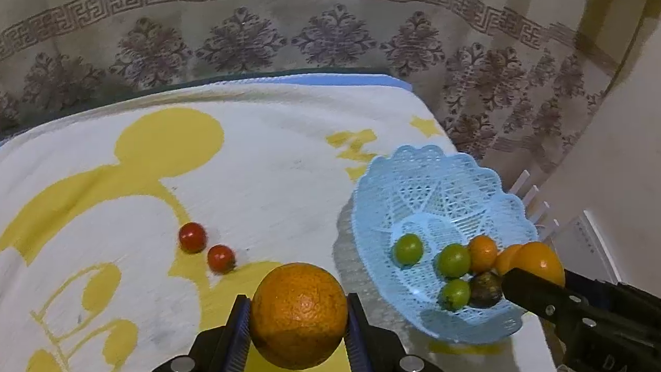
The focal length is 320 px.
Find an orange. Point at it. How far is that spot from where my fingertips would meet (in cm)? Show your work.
Where the fingertips would meet: at (296, 304), depth ≈ 13.1 cm
Orange: at (298, 306), depth ≈ 10.3 cm
Forward = object depth - fingertip depth = 10.3 - 13.1 = -2.8 cm
Right of the fingertips ≈ 0.1 cm
Down from the fingertips ≈ -0.7 cm
Distance = √(forward² + right² + down²) = √((-2.8)² + 0.1² + (-0.7)²) = 2.9 cm
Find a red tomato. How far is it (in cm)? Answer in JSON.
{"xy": [190, 236], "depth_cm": 29.6}
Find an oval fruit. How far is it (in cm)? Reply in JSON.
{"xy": [534, 256], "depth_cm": 14.0}
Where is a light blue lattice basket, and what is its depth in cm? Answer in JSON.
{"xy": [426, 193], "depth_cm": 34.4}
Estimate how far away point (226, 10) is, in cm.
39.0
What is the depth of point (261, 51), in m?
0.479
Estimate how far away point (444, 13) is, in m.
0.439
